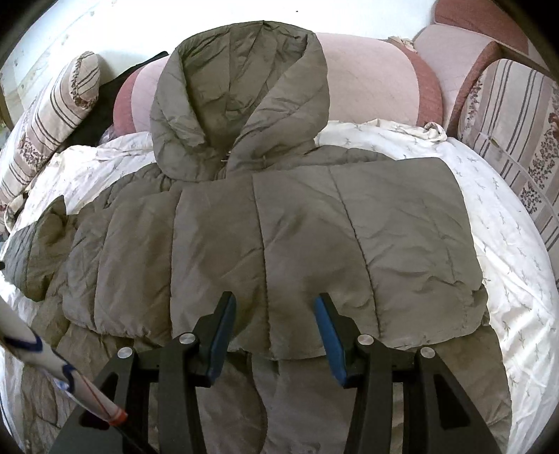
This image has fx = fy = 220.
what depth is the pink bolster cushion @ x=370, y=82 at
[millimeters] About 339 mm from the camera.
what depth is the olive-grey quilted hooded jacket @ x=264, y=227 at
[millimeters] About 162 mm from the camera.
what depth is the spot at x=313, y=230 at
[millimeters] About 154 mm from the camera.
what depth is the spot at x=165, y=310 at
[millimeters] About 130 mm from the camera.
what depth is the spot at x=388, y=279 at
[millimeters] About 127 mm from the camera.
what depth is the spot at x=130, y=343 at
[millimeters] About 122 mm from the camera.
